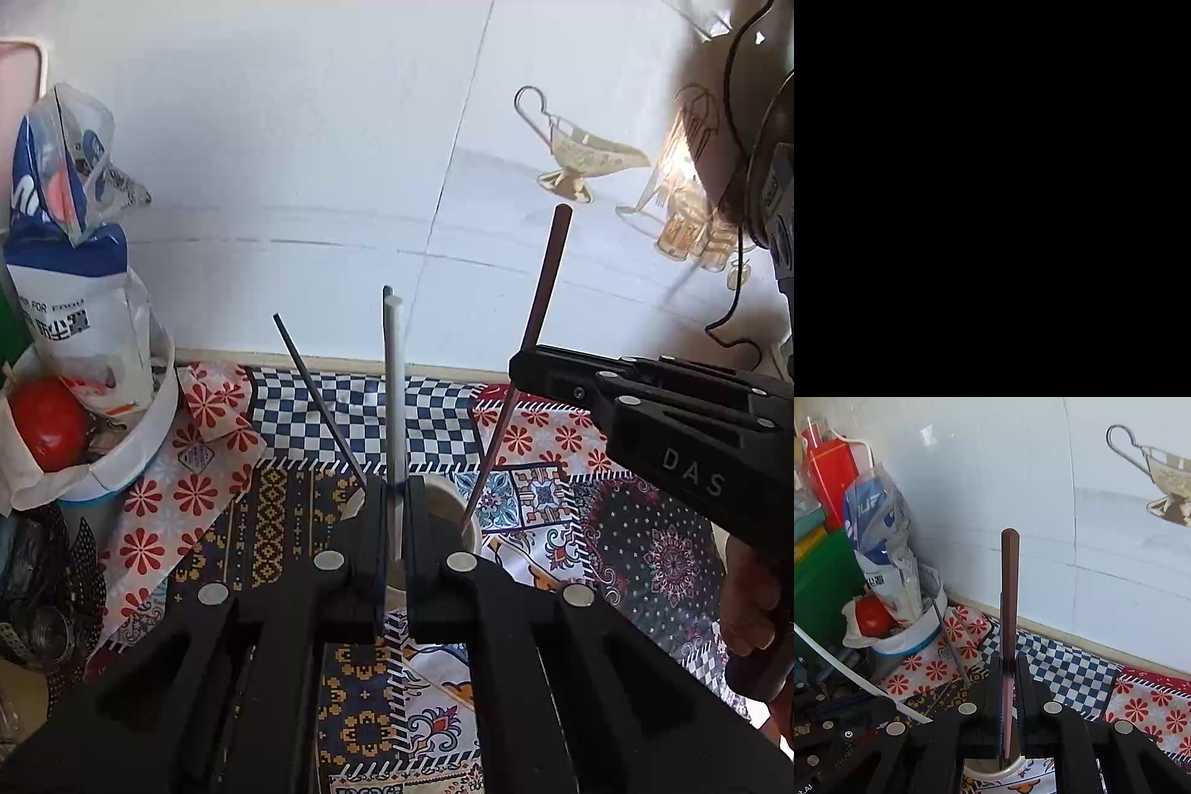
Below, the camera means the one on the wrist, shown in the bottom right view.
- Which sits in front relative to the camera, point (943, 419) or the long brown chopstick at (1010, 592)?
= long brown chopstick at (1010, 592)
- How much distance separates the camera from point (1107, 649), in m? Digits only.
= 0.297
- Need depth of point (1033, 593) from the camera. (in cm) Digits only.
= 32.4
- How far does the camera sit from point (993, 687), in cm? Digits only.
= 9.0
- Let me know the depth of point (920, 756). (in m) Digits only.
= 0.060
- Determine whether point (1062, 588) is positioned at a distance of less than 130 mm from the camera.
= no
